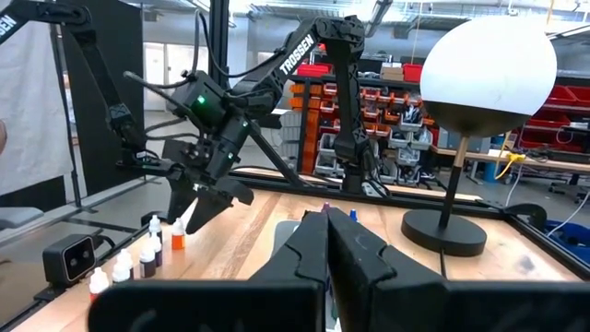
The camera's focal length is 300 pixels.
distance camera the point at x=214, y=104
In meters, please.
0.450

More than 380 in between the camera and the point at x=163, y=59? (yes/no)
No.

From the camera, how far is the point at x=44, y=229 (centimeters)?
200.4

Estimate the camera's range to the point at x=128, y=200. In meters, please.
2.618

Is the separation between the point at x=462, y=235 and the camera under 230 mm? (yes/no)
No.

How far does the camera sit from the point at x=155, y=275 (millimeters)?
401

